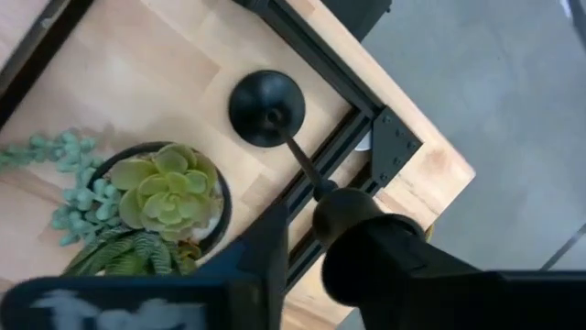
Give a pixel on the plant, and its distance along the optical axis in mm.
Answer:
[160,205], 192 mm

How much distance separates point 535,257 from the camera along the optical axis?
5.846ft

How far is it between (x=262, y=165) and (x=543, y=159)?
184.1 centimetres

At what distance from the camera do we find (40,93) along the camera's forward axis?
22.3 centimetres

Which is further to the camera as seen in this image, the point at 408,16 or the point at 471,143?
the point at 471,143

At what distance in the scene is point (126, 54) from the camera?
229mm

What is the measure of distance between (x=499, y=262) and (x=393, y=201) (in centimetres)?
184.4

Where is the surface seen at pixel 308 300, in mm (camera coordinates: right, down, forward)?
(19, 164, 358)

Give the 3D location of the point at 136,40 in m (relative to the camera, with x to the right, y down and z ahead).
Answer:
(-0.120, -0.095, 0.228)

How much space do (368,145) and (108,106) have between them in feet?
0.74

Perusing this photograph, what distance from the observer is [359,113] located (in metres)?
0.27

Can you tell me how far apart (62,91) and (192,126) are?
0.322 ft

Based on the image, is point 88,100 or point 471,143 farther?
point 471,143

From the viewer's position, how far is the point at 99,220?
0.623ft

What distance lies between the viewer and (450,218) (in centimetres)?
151.2

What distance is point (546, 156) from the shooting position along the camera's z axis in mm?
1541

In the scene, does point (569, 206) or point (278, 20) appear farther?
point (569, 206)

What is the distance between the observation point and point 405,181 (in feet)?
1.09

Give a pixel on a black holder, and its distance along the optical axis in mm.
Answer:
[266,108], 257 mm
